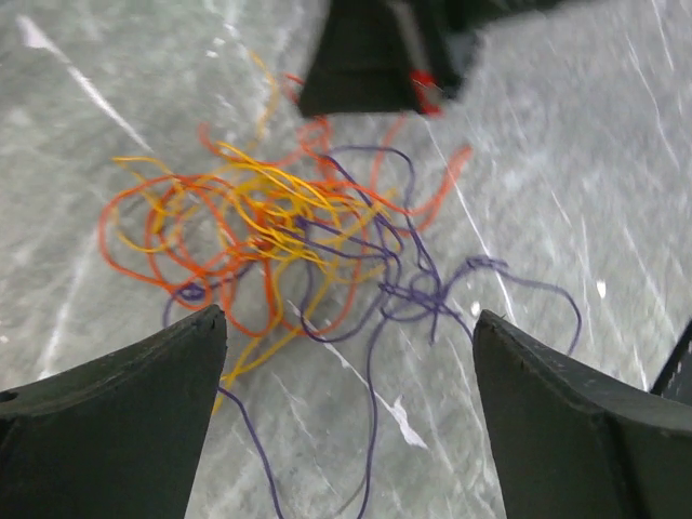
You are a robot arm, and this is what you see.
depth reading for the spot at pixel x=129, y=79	27.1 centimeters.
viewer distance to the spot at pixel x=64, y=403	7.5 centimeters.
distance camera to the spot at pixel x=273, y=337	25.6 centimeters.
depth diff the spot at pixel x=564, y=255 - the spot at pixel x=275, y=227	5.3 centimeters.
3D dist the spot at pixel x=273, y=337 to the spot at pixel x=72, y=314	9.8 centimeters.
